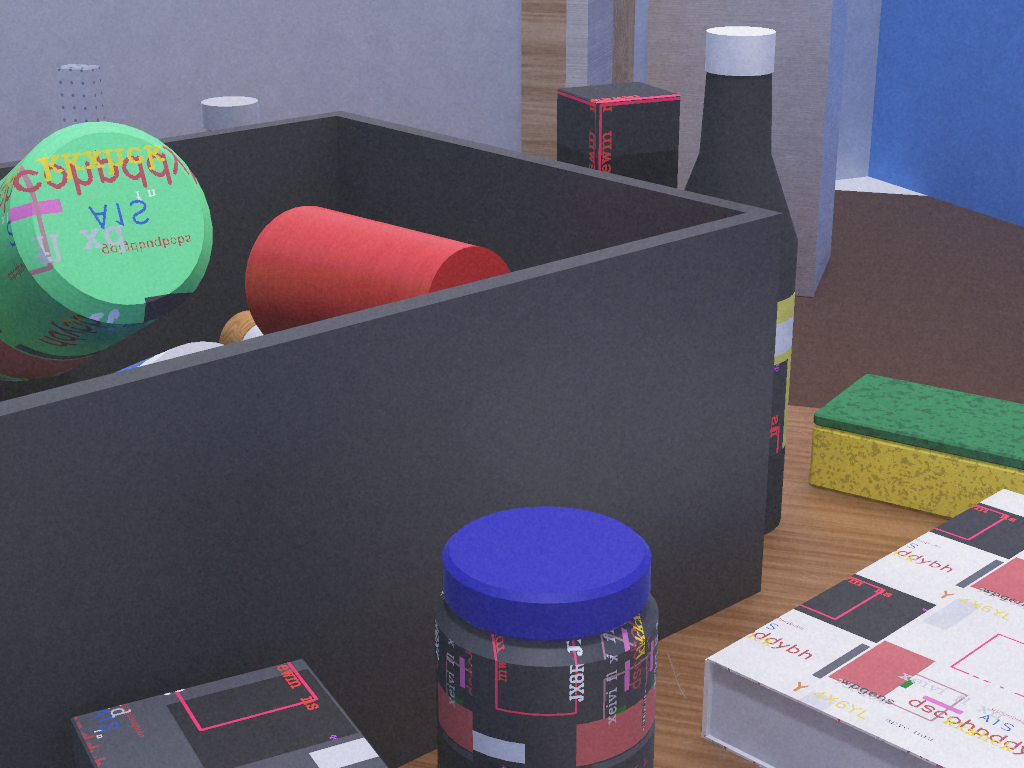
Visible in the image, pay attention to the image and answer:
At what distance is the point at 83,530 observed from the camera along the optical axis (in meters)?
0.455

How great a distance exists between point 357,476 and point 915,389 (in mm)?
395

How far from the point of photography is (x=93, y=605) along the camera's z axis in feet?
1.523

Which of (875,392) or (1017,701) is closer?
(1017,701)

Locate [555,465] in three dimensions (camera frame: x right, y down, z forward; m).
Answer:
(0.016, 0.030, 0.583)

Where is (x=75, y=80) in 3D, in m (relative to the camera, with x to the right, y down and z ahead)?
(-0.984, -0.684, 3.572)

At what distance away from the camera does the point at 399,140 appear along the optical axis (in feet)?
2.612

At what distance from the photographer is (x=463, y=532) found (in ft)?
1.529

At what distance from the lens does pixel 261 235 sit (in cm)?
67.7

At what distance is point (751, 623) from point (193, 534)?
0.277m

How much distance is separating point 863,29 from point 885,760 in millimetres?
4897

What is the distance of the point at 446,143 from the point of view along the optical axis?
769 millimetres

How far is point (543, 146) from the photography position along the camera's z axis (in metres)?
3.613

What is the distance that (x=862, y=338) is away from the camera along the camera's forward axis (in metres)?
3.746

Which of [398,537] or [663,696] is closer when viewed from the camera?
[398,537]

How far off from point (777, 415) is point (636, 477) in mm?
137

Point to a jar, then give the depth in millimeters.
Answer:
(546,643), 435 millimeters

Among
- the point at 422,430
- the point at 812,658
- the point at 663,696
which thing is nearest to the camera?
the point at 422,430
